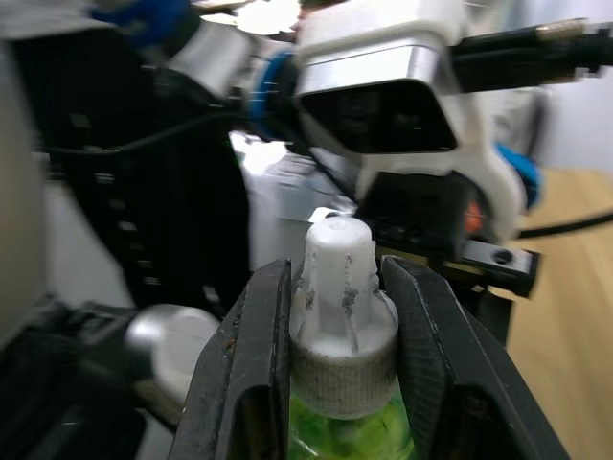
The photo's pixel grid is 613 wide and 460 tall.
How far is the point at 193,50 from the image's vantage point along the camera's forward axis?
0.248 metres

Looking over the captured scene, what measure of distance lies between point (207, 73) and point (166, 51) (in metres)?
0.029

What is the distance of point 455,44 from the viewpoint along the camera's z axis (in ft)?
0.318

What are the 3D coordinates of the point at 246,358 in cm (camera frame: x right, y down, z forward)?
(-1.0, 2.2, 6.3)

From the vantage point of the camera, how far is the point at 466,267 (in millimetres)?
134

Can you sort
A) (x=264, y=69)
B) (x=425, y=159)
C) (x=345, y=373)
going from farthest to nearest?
(x=264, y=69) → (x=425, y=159) → (x=345, y=373)

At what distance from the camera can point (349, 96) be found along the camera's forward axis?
4.19 inches

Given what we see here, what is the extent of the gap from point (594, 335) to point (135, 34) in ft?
1.421

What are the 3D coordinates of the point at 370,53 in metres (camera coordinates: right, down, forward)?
(0.017, -0.047, 0.100)

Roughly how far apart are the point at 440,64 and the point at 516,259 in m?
0.074

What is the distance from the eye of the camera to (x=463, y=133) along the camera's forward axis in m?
0.111

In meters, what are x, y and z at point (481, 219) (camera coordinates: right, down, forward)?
(0.063, -0.003, 0.134)

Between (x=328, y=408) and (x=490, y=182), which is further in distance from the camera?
(x=490, y=182)

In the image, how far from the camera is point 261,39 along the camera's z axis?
0.911 feet

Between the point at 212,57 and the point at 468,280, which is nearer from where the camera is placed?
the point at 468,280

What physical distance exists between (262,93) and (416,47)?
0.528ft

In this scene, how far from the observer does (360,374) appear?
0.253 feet

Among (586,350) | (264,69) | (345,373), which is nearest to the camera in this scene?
(345,373)

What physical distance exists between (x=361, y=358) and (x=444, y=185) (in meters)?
0.076

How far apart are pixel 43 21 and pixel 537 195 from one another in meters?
0.246

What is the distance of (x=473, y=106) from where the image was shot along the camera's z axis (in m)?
0.106

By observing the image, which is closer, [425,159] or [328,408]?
[328,408]

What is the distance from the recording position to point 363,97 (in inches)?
4.10
